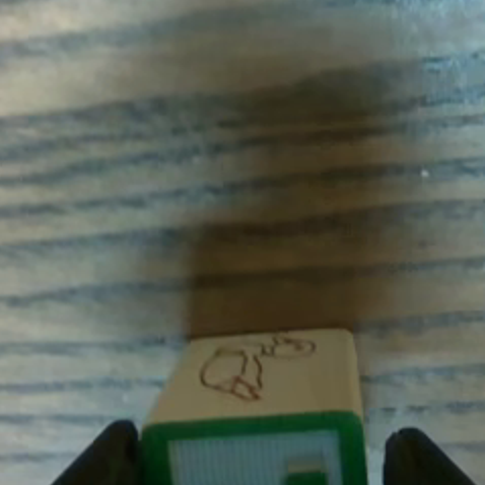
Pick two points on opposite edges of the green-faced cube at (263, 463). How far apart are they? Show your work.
Actual size ≈ 2.8 cm
Endpoints: (147, 473), (364, 455)
Size in pixels = √((364 - 147)² + (473 - 455)²) = 218 px
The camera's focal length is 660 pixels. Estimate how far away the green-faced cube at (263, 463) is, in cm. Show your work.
Distance from the camera = focal length · actual size / size in pixels = 660 · 2.8 / 218 = 8.5 cm
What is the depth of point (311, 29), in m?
0.11
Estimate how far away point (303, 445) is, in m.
0.08
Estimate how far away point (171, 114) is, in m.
0.11
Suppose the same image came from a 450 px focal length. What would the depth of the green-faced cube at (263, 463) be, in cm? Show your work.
Distance from the camera = focal length · actual size / size in pixels = 450 · 2.8 / 218 = 5.8 cm
